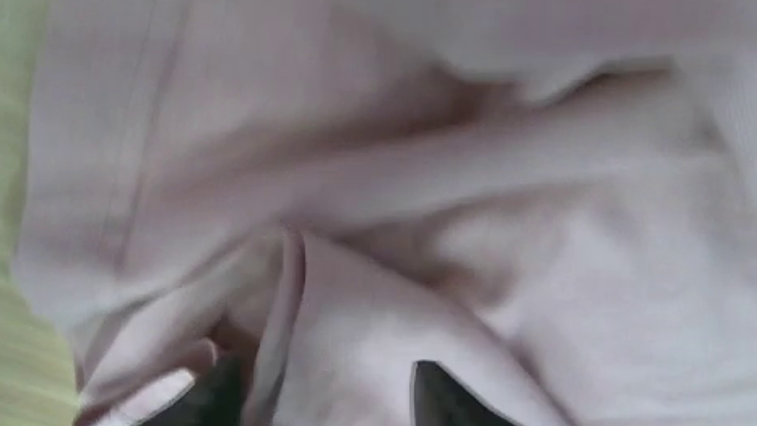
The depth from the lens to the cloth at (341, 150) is 157 mm.
